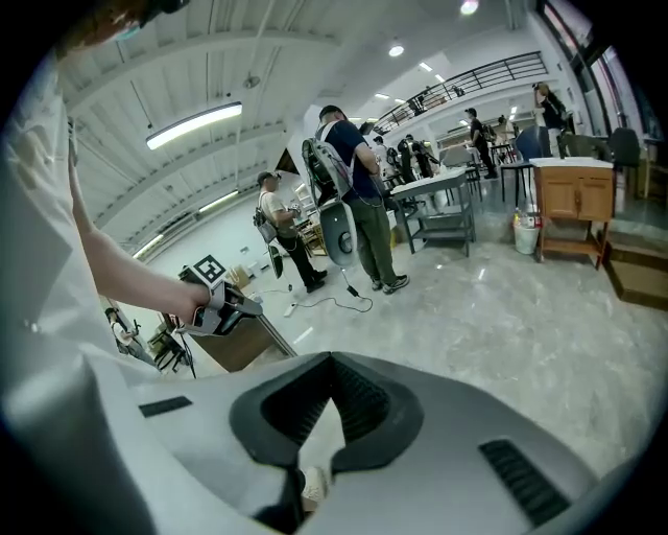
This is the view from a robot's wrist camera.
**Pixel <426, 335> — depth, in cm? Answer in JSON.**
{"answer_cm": 84}

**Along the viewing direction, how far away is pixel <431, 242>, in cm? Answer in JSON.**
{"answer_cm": 173}

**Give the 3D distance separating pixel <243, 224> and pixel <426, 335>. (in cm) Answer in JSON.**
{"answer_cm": 493}

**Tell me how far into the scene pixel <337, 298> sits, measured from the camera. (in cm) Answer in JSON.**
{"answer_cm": 167}

